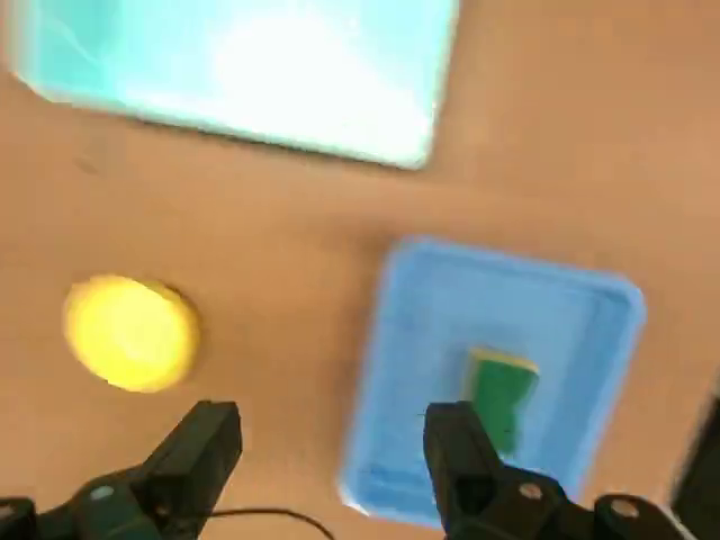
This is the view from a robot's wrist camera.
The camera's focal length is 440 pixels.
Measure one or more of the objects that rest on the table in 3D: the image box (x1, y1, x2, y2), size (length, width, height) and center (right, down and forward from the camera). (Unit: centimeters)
blue plastic tray: [340, 240, 645, 526]; [32.3, 26.8, 2.8]; [13.5, 14.1, 47.7] cm
yellow round object: [64, 276, 199, 393]; [14.9, 11.9, 4.5]; [-24.1, 5.8, 46.7] cm

